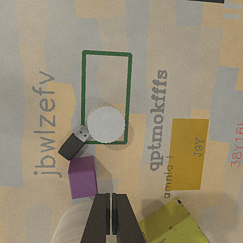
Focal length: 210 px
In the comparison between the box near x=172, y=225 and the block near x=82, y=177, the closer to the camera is the block.
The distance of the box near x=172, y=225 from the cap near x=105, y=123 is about 119 millimetres.
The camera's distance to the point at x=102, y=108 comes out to 180 millimetres.
